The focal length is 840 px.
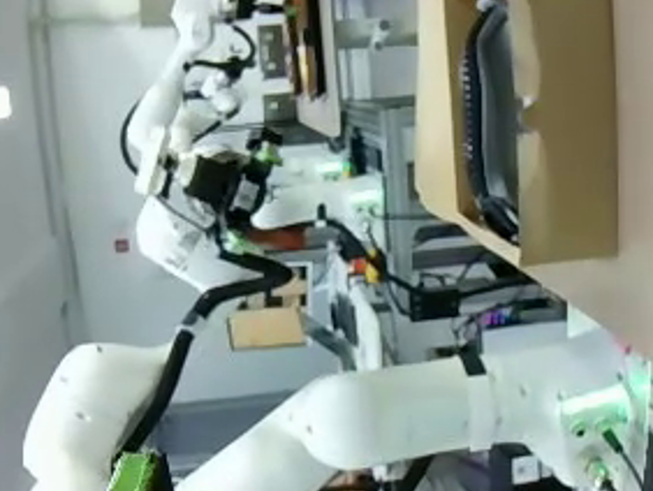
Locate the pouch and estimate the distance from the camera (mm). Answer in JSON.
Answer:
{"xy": [492, 105], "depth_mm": 695}

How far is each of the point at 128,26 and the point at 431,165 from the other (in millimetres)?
5034

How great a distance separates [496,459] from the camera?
239.8cm

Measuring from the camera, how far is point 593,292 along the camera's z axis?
72.0 centimetres

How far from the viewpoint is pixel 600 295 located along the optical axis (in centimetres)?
70.6

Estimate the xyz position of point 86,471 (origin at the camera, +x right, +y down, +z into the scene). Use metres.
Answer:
(-0.283, 0.265, 0.945)

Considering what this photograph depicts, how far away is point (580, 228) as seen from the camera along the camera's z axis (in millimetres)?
651

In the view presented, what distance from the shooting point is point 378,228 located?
8.152 ft

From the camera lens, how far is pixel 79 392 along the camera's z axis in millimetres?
1012

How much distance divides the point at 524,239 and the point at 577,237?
0.046 metres

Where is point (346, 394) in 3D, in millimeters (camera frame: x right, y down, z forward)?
(21, 160, 898)

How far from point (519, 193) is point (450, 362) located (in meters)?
0.379

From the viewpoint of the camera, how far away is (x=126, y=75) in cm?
558.2

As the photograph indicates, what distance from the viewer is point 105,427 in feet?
3.245
